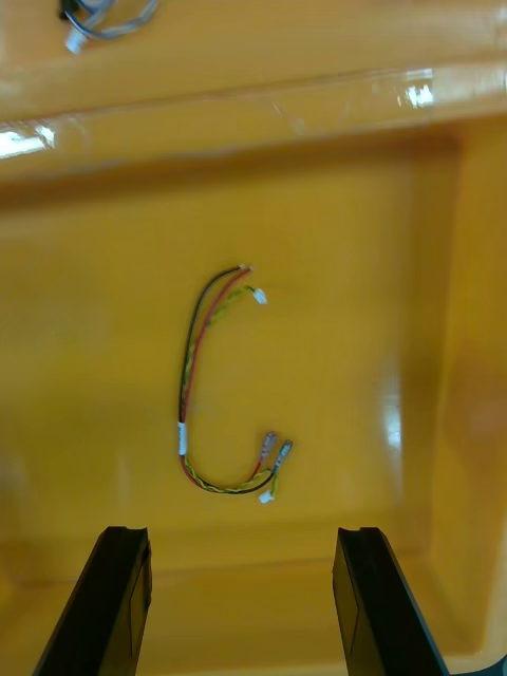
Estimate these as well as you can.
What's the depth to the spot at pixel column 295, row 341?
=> about 22.7 cm
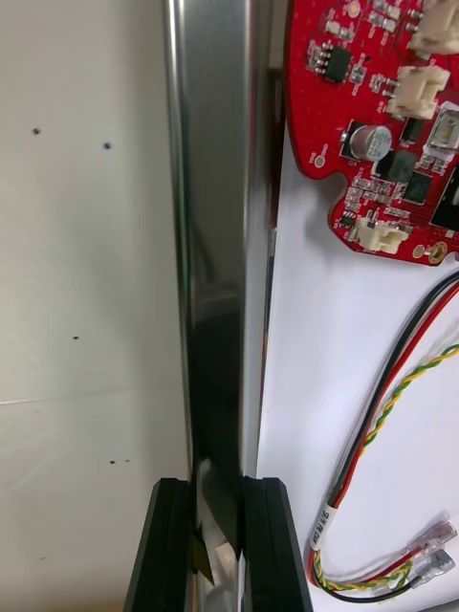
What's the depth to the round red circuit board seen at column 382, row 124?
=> about 10.6 cm
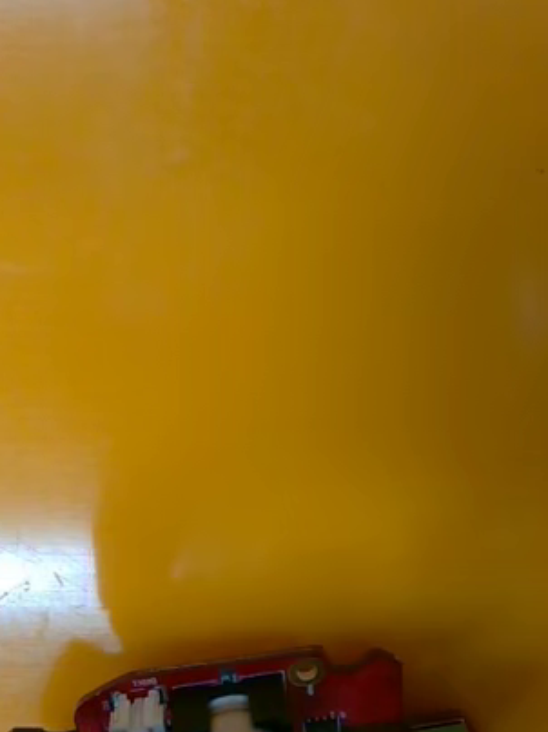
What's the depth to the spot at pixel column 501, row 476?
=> about 10.2 cm
